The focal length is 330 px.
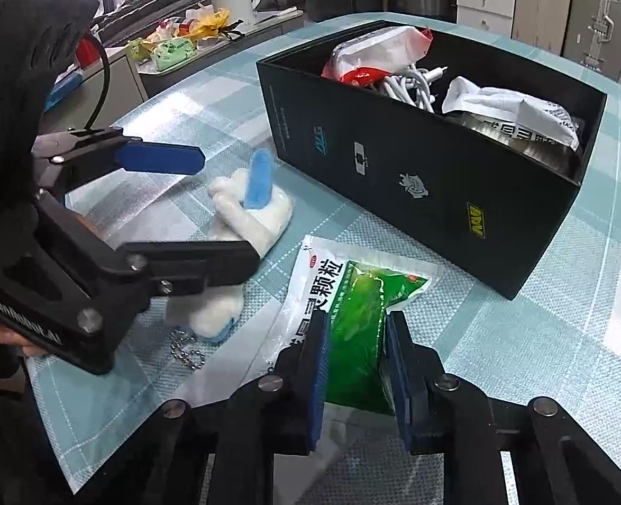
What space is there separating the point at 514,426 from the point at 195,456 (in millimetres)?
78

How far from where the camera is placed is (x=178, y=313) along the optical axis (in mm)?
139

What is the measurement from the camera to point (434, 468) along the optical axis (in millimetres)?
98

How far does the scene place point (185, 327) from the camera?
0.505 ft

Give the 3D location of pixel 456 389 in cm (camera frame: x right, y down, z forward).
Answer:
(3.6, 3.5, 7.1)

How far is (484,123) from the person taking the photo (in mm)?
131

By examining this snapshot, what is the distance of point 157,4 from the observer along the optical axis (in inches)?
50.86

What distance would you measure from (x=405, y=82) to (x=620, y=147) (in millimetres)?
234

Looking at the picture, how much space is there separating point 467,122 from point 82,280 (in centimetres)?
17.0

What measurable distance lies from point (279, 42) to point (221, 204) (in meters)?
0.399

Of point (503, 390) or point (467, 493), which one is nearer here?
point (467, 493)

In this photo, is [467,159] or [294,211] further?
[294,211]

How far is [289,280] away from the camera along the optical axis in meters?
0.162

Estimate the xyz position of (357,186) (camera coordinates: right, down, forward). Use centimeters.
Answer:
(2.5, -3.6, 17.2)

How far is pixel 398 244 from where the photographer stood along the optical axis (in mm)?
164

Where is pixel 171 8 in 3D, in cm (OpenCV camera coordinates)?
(-85.8, -135.0, 133.7)

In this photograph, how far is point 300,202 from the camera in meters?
0.194

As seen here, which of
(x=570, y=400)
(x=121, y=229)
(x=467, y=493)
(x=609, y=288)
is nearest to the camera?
(x=467, y=493)

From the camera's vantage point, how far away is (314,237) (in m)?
0.174

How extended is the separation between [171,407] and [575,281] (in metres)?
0.185

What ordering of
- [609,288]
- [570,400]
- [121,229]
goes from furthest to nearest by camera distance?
1. [121,229]
2. [609,288]
3. [570,400]

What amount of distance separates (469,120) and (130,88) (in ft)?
2.653

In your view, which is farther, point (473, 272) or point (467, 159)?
point (473, 272)
